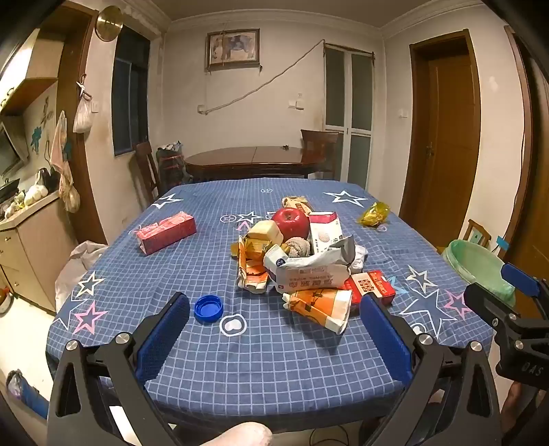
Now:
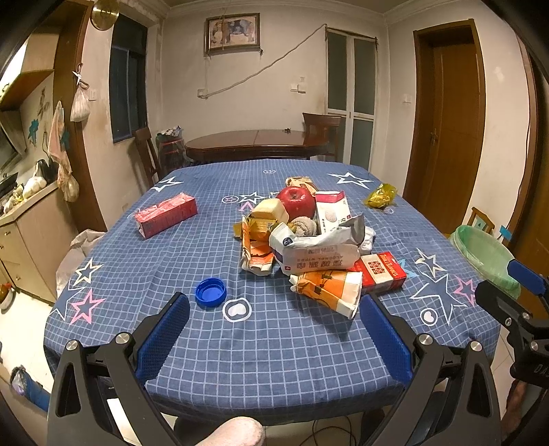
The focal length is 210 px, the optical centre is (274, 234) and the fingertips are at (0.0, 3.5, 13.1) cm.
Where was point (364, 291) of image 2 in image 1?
[354, 308]
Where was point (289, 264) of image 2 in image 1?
[282, 283]
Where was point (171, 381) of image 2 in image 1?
[171, 389]
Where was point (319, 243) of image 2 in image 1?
[310, 264]
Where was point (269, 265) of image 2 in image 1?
[263, 283]
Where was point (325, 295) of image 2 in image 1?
[315, 312]
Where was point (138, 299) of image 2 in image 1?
[140, 313]
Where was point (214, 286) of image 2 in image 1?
[211, 303]
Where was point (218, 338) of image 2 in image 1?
[215, 351]
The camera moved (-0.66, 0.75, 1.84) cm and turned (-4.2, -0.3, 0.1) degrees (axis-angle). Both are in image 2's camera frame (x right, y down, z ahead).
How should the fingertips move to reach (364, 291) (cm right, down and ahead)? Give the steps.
Same point in image 1: (354, 308)
Lens distortion: too large to triangulate
Depth by eye ≈ 25.0 cm
Right of the camera ≈ 11.8 cm
Down from the camera ≈ 7.5 cm
From the fingertips = (right, down, depth) − fingertips = (11.8, 7.5, 25.0) − (0.0, 3.5, 13.1) = (11.8, 4.0, 11.9) cm
Would the fingertips close on that exact spot? no
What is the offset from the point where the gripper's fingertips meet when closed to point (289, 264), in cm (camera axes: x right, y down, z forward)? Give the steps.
Same point in image 1: (282, 283)
Lens distortion: small
With the camera's turn undone = (282, 283) rotated by (4.2, 0.3, -0.1) degrees = (283, 267)
Parallax in x = 283 − 289 = -6 px, too small to triangulate
Depth by eye ≈ 27.9 cm
Right of the camera = (x − centre x) × depth / focal length = (289 − 274) × 27.9 / 210 = 2.0 cm
Down from the camera = (y − centre y) × depth / focal length = (264 − 234) × 27.9 / 210 = 4.0 cm
From the fingertips = (right, down, depth) − fingertips = (2.0, 4.0, 27.9) − (0.0, 3.5, 13.1) = (2.0, 0.5, 14.8) cm
Would the fingertips close on that exact spot? no
